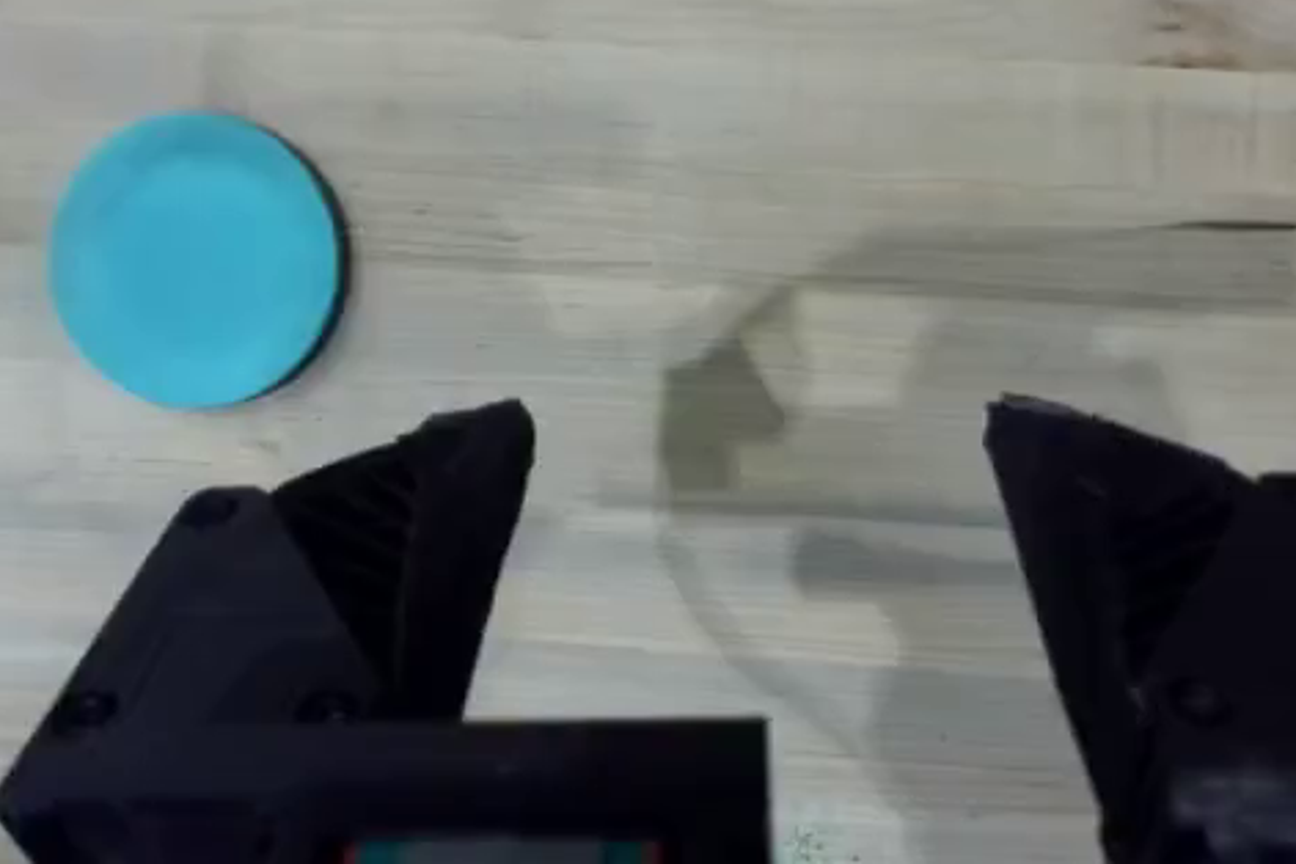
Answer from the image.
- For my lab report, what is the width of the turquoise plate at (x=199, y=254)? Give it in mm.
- 120 millimeters
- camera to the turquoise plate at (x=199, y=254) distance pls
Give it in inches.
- 15.5 inches
